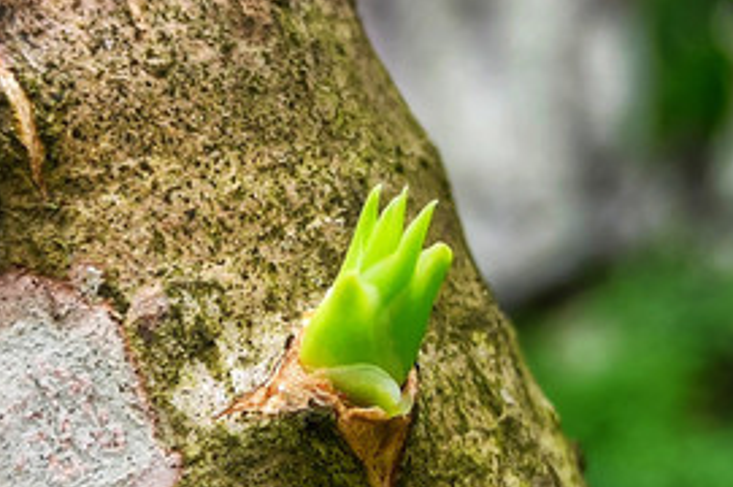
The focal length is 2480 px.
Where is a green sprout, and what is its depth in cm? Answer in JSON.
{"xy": [377, 307], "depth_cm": 26.2}
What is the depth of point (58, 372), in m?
0.286
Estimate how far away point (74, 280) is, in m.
0.287
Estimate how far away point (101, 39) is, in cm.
29.3
